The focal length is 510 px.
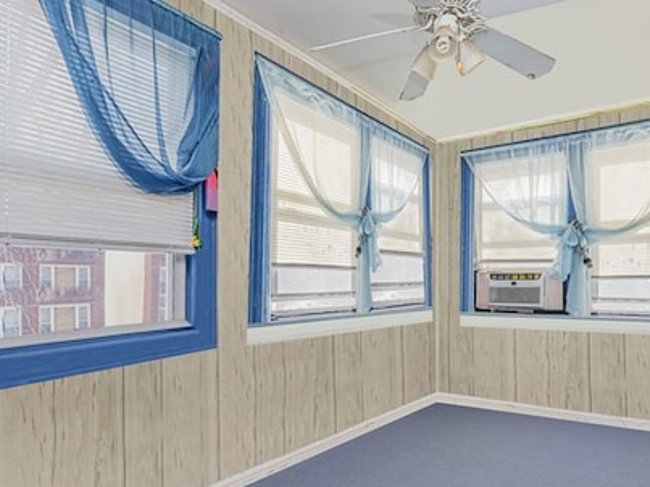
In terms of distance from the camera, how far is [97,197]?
2209 millimetres

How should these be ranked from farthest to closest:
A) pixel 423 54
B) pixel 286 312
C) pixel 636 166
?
pixel 636 166 → pixel 286 312 → pixel 423 54

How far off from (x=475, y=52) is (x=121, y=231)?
182 cm

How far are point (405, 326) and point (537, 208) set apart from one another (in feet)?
4.99

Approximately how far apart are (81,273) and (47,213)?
315 millimetres

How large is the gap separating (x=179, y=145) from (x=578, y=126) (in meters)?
3.36

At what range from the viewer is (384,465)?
9.91 feet

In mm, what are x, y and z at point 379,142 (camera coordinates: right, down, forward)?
(443, -798, 4122)

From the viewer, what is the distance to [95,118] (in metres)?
2.14

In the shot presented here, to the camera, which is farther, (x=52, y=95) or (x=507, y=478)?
(x=507, y=478)

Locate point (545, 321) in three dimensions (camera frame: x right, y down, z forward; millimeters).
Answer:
(1915, 685, 4319)

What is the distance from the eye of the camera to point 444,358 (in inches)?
189

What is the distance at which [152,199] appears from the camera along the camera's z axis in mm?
2427

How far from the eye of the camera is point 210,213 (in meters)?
2.69

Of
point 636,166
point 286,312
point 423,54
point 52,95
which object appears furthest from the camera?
point 636,166

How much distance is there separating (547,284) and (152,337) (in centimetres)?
334

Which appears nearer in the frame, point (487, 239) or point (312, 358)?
point (312, 358)

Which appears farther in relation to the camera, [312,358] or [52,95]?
[312,358]

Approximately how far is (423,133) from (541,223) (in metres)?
1.34

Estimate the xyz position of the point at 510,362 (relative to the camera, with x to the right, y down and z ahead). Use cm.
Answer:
(167, 107, 445)

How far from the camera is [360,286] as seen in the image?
383 cm

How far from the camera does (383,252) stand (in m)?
4.18

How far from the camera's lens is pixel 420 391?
448 cm
